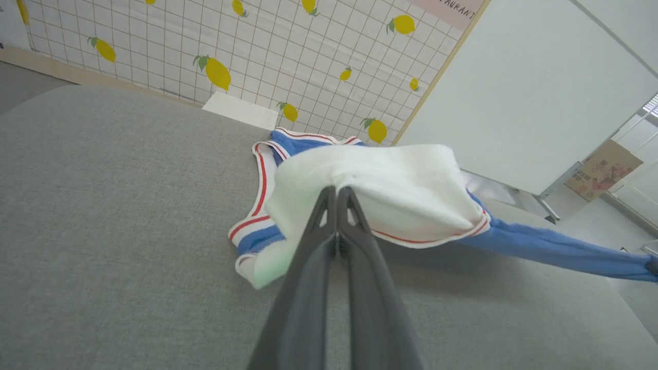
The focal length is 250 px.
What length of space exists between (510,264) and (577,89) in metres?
1.223

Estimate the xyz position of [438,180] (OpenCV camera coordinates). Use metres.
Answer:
(0.061, 0.003, 0.138)

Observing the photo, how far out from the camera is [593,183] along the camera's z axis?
2.179 metres

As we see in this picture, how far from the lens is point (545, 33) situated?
924mm

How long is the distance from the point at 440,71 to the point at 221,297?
89.7 centimetres

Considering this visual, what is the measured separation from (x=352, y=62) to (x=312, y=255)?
32.48 inches

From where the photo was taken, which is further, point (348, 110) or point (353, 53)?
point (348, 110)

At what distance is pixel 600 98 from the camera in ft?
3.666

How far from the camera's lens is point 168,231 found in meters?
0.221

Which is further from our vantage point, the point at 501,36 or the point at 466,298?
the point at 501,36

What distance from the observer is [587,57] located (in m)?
0.989

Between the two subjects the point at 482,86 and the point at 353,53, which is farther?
the point at 482,86

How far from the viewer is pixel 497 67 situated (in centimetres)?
100.4

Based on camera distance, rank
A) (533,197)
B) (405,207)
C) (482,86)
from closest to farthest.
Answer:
1. (405,207)
2. (482,86)
3. (533,197)

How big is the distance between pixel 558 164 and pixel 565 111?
37.3 cm

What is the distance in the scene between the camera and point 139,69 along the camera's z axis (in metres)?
0.785

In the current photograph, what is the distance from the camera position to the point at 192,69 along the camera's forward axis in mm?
790

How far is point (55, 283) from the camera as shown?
0.542 feet

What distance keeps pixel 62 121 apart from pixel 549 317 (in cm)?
66.2

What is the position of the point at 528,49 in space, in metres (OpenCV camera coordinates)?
(0.796, -0.496, 0.964)

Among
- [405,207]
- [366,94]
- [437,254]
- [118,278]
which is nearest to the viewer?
[405,207]

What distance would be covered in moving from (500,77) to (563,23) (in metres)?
0.275

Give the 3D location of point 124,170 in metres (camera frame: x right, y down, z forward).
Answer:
(-0.209, -0.003, 0.250)
